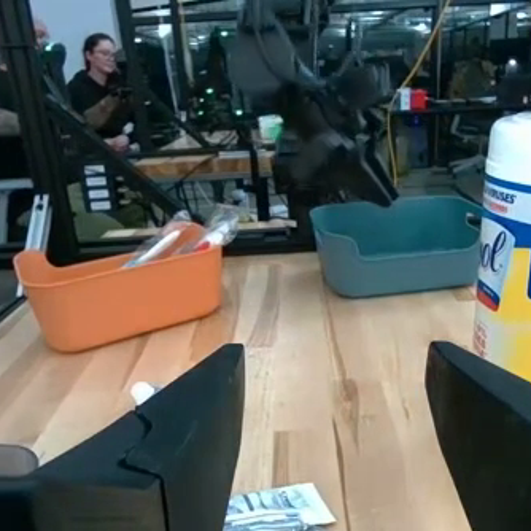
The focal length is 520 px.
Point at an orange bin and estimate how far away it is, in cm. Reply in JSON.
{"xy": [100, 302], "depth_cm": 50.1}
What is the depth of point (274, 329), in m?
0.535
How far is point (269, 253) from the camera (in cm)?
76.9
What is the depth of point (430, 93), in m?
3.520
